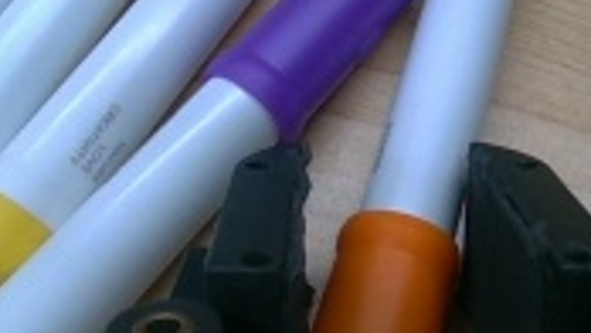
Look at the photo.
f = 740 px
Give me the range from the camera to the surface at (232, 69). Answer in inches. The range from the camera to the surface at (232, 69) is 4.4 in.
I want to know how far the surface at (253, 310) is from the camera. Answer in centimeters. The distance from the camera to the surface at (253, 310) is 6.7 cm.
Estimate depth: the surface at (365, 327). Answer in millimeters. The surface at (365, 327) appears at a camera distance of 85 mm.
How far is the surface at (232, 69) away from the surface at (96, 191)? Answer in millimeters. A string stretched from the surface at (232, 69) to the surface at (96, 191) would measure 27 mm.
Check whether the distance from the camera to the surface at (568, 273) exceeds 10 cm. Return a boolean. false
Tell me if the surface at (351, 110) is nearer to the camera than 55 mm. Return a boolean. false
